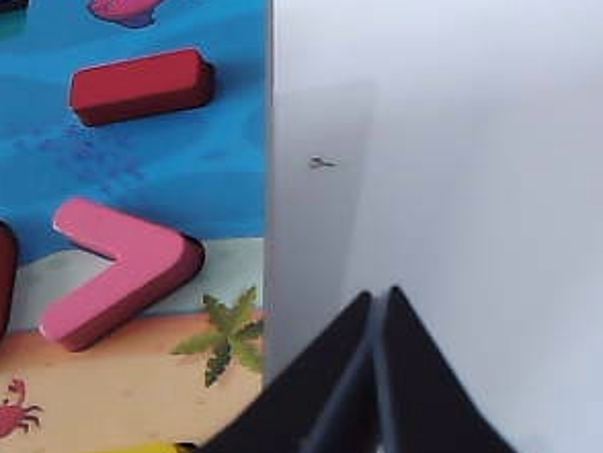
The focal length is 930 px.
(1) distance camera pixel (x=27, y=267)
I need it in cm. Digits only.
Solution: 22.9
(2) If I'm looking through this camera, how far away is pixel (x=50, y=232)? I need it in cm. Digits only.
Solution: 23.1
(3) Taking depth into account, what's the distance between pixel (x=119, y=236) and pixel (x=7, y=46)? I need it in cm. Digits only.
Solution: 7.9
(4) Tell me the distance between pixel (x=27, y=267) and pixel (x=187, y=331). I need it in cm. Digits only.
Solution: 4.5
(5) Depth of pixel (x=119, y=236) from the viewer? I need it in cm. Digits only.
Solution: 21.6
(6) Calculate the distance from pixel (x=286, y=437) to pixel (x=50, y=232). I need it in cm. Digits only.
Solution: 16.1
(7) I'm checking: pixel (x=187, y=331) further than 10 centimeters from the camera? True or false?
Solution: True
